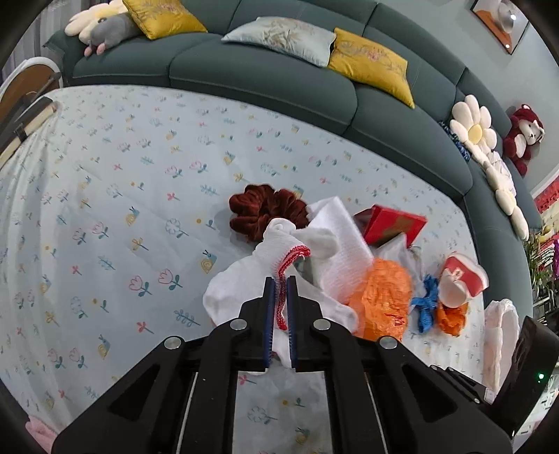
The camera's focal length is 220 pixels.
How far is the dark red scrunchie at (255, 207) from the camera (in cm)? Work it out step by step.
True size ≈ 7.1 cm
Edge pixels: (235, 213), (306, 211)
Apparent size = √((306 − 235)² + (213 − 211)²) = 71 px
Distance = focal length × true size / apparent size = 220 × 7.1 / 71 = 22.0 cm
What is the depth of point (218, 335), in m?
0.069
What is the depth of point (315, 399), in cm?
15.0
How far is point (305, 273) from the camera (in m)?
0.149
